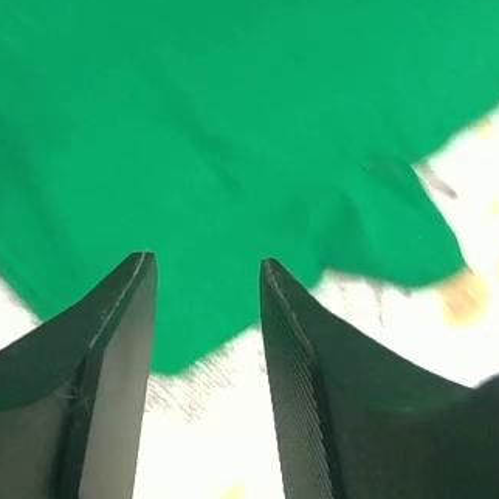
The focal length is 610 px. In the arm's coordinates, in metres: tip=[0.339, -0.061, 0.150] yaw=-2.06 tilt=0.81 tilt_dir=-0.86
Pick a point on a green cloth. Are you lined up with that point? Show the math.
Green cloth: pixel (183, 37)
Spot straight below the gripper: (100, 196)
Offset right in the image ~ 0.039 m
Offset up in the image ~ 0.071 m
Image right, in the arm's axes = (cos(yaw), sin(yaw)) = (cos(-2.06), sin(-2.06)) = (-0.470, -0.883)
Image up, in the arm's axes = (-sin(yaw), cos(yaw)) = (0.883, -0.470)
Move = offset right * image right + offset up * image up = 0.039 * (-0.470, -0.883) + 0.071 * (0.883, -0.470) = (0.044, -0.068) m
New position = tip + move = (0.339, -0.061) + (0.044, -0.068) = (0.383, -0.129) m
Length of the move = sqrt(0.044**2 + (-0.068)**2) = 0.081 m
Lined up (within 0.02 m)? 0.081 >= 0.02, so no
